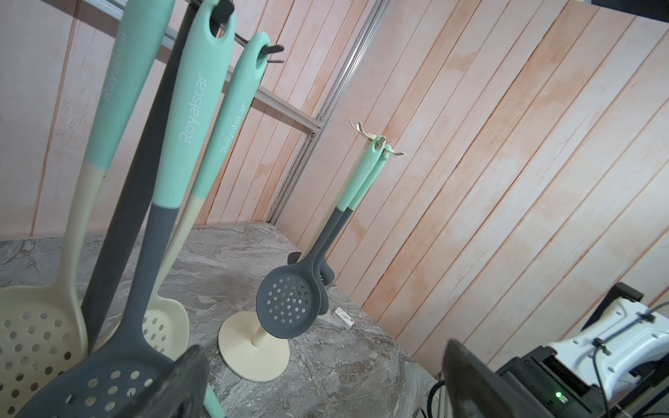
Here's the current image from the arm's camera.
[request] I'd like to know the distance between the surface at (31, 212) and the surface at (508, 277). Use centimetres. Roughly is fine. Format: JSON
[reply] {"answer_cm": 101}
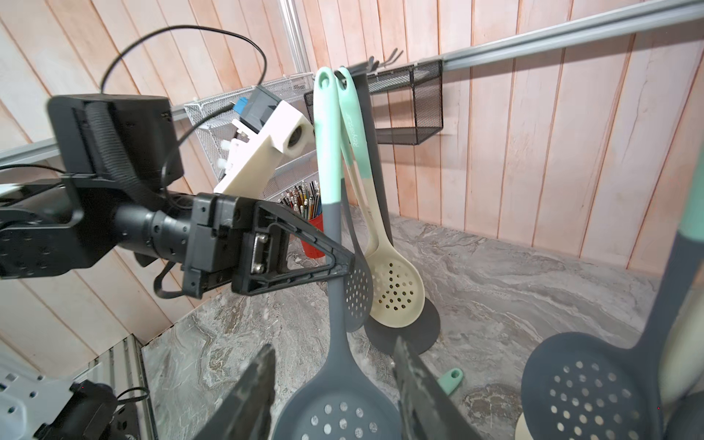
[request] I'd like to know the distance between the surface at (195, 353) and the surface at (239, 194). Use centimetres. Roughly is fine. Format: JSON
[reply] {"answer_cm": 49}
